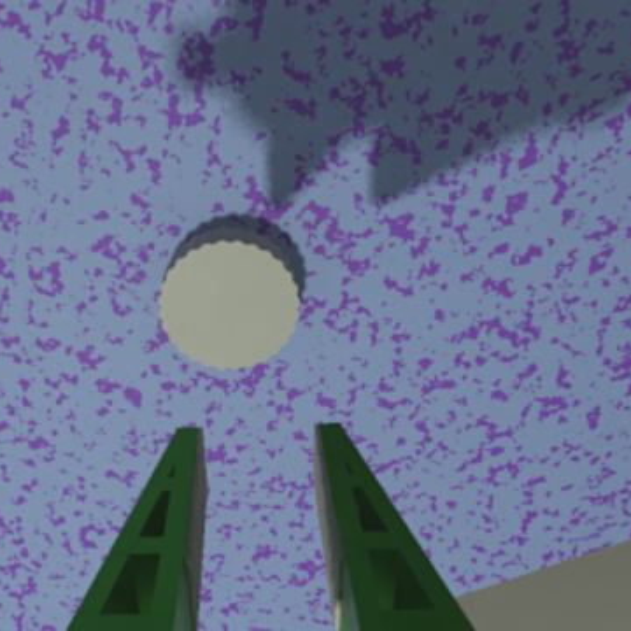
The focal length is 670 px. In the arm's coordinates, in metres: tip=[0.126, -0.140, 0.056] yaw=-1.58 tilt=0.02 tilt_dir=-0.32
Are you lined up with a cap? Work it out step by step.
Cap: pixel (228, 298)
Where the gripper would land: (252, 292)
Gap right in the picture ~ -0.008 m
Gap up in the picture ~ -0.002 m
Picture right, in the arm's axes = (cos(yaw), sin(yaw)) = (cos(-1.58), sin(-1.58)) = (-0.009, -1.000)
Picture up, in the arm's axes = (-sin(yaw), cos(yaw)) = (1.000, -0.009)
Move = gap right * picture right + gap up * picture up = -0.008 * (-0.009, -1.000) + (-0.002) * (1.000, -0.009) = (-0.002, 0.008) m
New position = tip + move = (0.126, -0.140) + (-0.002, 0.008) = (0.124, -0.132) m
Distance to move = sqrt((-0.002)**2 + 0.008**2) = 0.008 m
Lined up (within 0.02 m)? 0.008 < 0.02, so yes
